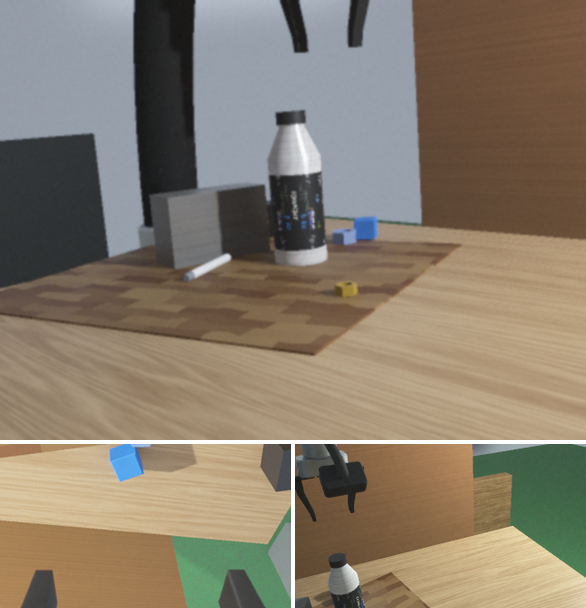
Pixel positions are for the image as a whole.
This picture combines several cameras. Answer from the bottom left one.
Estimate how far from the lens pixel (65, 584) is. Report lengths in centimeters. 69.5 centimeters.
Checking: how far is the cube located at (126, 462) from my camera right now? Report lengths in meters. 0.312 meters.
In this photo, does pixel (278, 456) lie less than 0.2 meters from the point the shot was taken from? No.
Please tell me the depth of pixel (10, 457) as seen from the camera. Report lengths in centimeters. 32.5 centimeters.
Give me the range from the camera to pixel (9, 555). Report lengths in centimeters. 72.0 centimeters.
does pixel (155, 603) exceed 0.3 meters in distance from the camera Yes.
